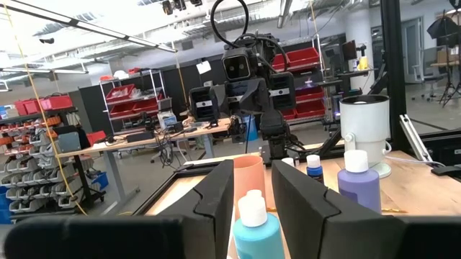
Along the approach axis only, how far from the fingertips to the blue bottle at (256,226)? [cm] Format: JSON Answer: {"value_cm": 8.8}
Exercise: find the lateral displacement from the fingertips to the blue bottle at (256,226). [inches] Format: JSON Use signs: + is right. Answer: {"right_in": 0.5}
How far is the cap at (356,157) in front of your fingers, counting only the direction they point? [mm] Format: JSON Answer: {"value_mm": 173}
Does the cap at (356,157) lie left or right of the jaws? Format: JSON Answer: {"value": "right"}
